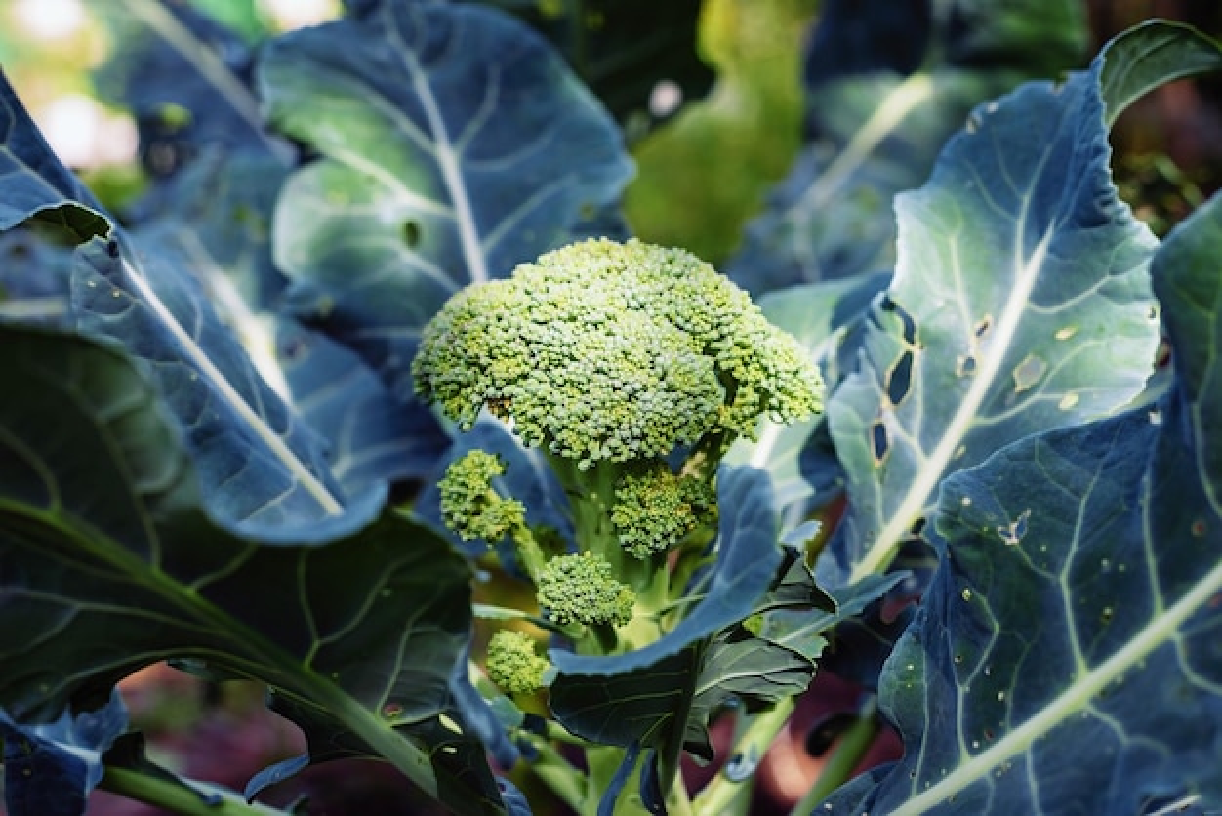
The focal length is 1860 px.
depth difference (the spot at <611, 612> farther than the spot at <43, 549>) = 8 centimetres
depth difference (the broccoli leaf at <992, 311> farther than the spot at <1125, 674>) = 13 centimetres
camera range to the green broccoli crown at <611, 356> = 55 centimetres
